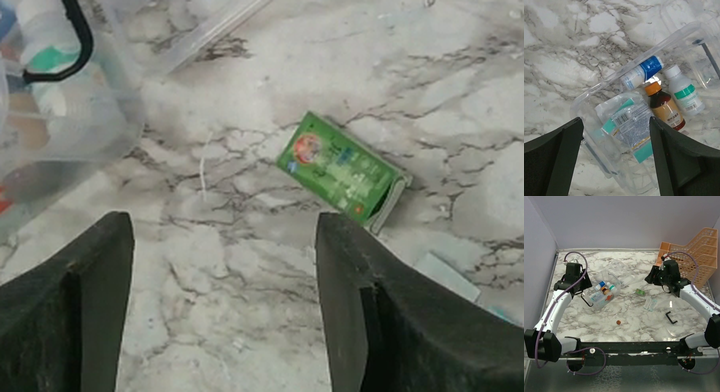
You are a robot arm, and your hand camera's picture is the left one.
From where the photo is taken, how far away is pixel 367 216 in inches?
11.87

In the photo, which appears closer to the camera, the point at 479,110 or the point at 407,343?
the point at 407,343

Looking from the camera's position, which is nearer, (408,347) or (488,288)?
(408,347)

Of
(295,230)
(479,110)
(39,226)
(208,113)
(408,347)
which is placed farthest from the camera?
(39,226)

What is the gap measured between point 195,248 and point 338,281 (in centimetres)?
25.8

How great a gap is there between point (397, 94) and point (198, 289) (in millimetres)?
160

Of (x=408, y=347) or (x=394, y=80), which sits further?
(x=394, y=80)

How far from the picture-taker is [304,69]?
1.105ft

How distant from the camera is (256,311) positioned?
0.35 m

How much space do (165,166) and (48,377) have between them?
0.30 m

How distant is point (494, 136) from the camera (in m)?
0.29

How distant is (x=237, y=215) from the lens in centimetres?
35.7

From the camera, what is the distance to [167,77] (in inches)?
14.84

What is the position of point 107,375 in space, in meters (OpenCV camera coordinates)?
(-0.030, 0.034, 0.123)

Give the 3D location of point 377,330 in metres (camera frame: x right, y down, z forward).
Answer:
(0.016, 0.019, 0.089)

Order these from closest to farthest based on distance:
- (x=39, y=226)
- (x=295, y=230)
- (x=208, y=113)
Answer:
(x=295, y=230), (x=208, y=113), (x=39, y=226)

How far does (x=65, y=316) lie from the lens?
0.09 metres

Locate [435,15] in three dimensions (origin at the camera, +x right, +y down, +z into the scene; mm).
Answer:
(86, -90, 305)

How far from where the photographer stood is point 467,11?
29.8 cm

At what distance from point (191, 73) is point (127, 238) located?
0.24 metres

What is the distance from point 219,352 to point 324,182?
0.12m

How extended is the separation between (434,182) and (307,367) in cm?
11.9

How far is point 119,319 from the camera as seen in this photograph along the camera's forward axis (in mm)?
134
